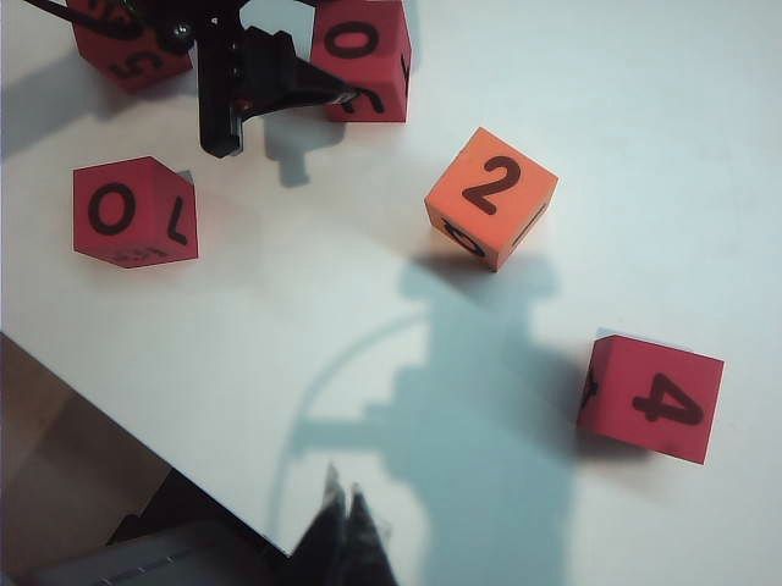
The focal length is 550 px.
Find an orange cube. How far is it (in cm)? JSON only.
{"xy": [486, 200], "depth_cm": 29.2}
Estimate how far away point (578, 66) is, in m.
0.349
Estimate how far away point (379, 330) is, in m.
0.341
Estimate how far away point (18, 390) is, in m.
1.177
